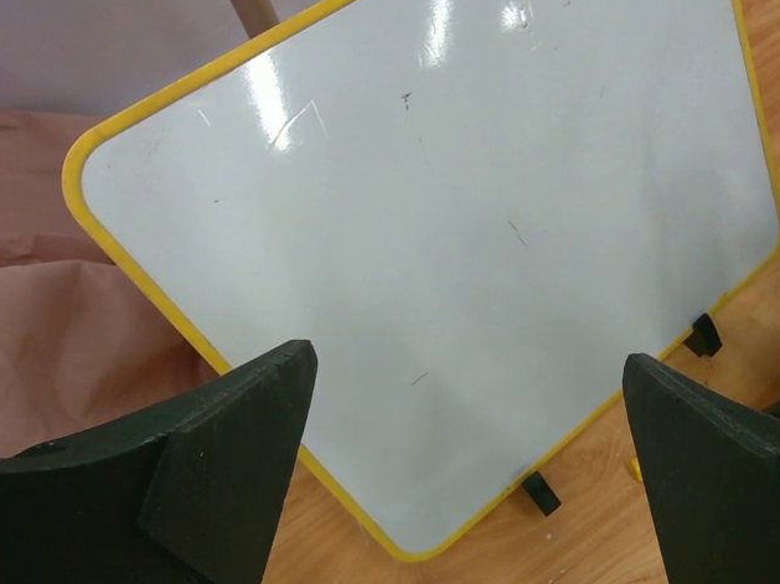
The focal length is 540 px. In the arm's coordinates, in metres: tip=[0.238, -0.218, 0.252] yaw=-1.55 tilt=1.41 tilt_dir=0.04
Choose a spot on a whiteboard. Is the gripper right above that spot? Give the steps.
Whiteboard: pixel (450, 192)
Where the gripper would land: (504, 493)
Offset right in the image ≈ -0.018 m
Offset up in the image ≈ 0.113 m
Image right, in the arm's axes = (cos(yaw), sin(yaw)) = (cos(-1.55), sin(-1.55)) = (0.021, -1.000)
Image up, in the arm's axes = (-sin(yaw), cos(yaw)) = (1.000, 0.021)
Move = offset right * image right + offset up * image up = -0.018 * (0.021, -1.000) + 0.113 * (1.000, 0.021) = (0.113, 0.020) m
Goal = tip + move = (0.238, -0.218) + (0.113, 0.020) = (0.351, -0.198) m
Distance to move = sqrt(0.113^2 + 0.020^2) = 0.115 m
Lined up (within 0.02 m)? 0.115 >= 0.02, so no
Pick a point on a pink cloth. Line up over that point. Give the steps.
Pink cloth: pixel (60, 353)
Where the gripper would land: (504, 493)
Offset right in the image ≈ -0.193 m
Offset up in the image ≈ 0.033 m
Image right, in the arm's axes = (cos(yaw), sin(yaw)) = (cos(-1.55), sin(-1.55)) = (0.021, -1.000)
Image up, in the arm's axes = (-sin(yaw), cos(yaw)) = (1.000, 0.021)
Move = offset right * image right + offset up * image up = -0.193 * (0.021, -1.000) + 0.033 * (1.000, 0.021) = (0.029, 0.194) m
Goal = tip + move = (0.238, -0.218) + (0.029, 0.194) = (0.267, -0.024) m
Distance to move = sqrt(0.029^2 + 0.194^2) = 0.196 m
Lined up to begin with (within 0.02 m)? 0.196 >= 0.02, so no
